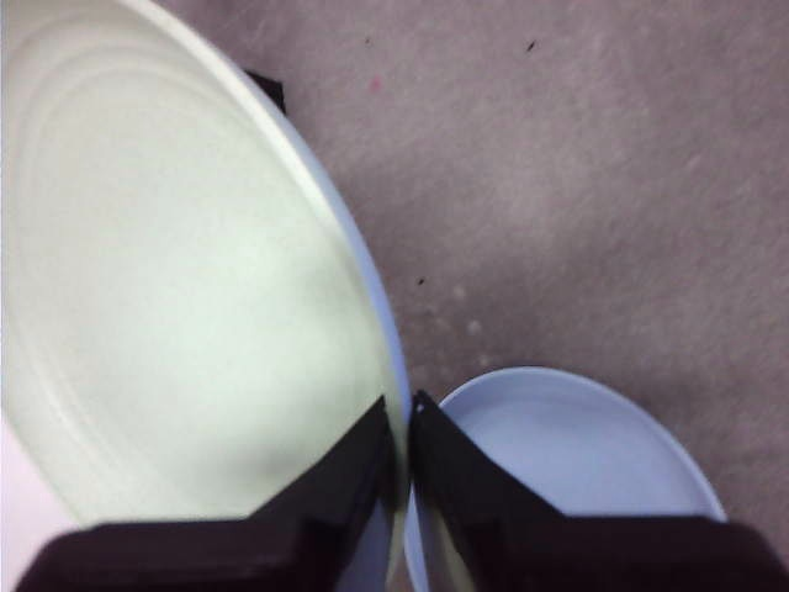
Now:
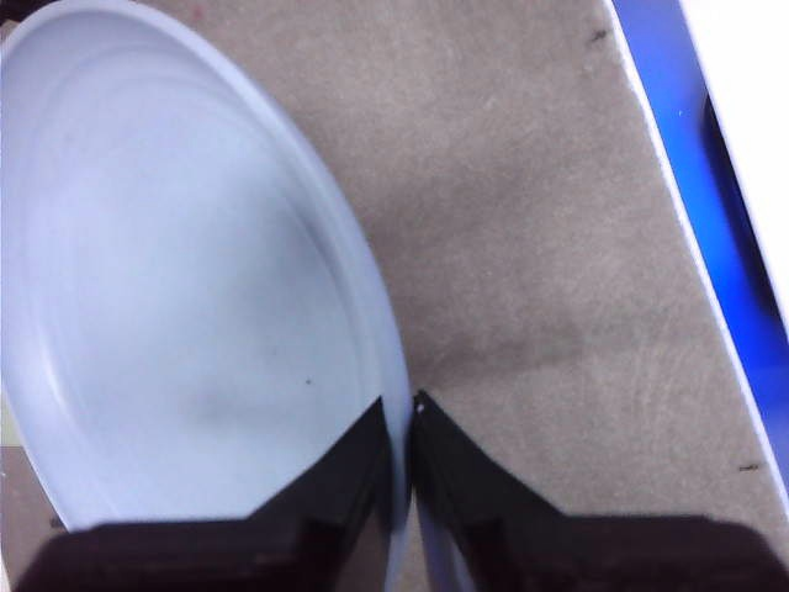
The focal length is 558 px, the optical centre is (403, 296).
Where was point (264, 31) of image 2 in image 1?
[441, 98]
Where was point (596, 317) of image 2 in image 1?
out of view
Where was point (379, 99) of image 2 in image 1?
[560, 160]
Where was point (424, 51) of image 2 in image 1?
[615, 111]
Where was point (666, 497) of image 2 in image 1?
out of view
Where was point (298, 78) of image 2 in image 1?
[473, 141]
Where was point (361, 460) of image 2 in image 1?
on the gripper
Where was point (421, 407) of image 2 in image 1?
on the gripper
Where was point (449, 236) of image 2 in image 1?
[638, 303]
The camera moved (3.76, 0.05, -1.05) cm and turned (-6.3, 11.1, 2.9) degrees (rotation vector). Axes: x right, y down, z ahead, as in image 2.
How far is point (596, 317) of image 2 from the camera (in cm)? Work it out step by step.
Same point in image 1: out of view, so can't triangulate
Depth ≈ 29.1 cm
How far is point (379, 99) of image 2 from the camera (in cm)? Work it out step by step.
Same point in image 1: (560, 160)
Lens distortion: small
Corrected for the turn = (560, 160) rotated by (6.3, -11.1, -2.9) degrees = (443, 94)
Shift in x = 443 - 379 = 64 px
Pixels from centre = 443 - 403 = 40 px
Depth = (focal length × move right - pixels from centre × move ahead) / shift = (558 × 3.76 - 40 × (-1.05)) / 64 = (2098.08 - (-42)) / 64 = 2140.08 / 64 = 33.4 cm
